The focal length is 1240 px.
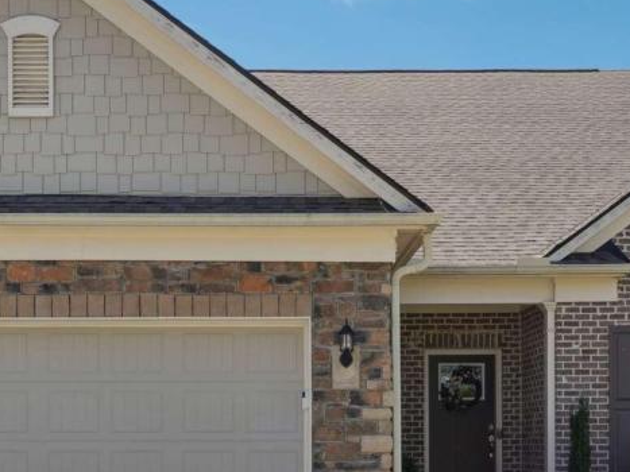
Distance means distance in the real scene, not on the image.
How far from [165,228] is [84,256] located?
0.82m

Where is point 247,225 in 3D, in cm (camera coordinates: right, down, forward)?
(-63, -10, 1153)

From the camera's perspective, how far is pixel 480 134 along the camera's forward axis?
18212mm

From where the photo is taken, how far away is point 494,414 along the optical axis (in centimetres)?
1641

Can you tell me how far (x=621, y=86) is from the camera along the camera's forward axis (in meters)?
19.7

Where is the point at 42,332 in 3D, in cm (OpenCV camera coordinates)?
(-262, 93, 1186)

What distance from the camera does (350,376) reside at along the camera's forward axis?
11.8 metres

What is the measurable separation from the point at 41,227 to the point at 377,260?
3194mm

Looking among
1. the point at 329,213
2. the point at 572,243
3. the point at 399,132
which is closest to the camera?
the point at 329,213

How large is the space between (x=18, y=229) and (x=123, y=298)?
118cm

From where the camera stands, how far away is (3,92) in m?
12.0

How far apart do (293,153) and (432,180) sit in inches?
197

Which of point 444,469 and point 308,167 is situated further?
point 444,469

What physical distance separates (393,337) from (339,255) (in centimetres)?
106

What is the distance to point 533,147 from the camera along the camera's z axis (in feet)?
58.2

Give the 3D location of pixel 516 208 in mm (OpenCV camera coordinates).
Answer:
(2574, -360, 16003)

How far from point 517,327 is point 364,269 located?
4.99 meters

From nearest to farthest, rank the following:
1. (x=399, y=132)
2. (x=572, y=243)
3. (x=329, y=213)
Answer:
(x=329, y=213) → (x=572, y=243) → (x=399, y=132)

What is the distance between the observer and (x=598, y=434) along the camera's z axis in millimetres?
14533

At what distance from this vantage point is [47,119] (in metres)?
12.0

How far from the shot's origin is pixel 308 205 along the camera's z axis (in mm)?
11863

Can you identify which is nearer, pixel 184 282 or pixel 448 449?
pixel 184 282
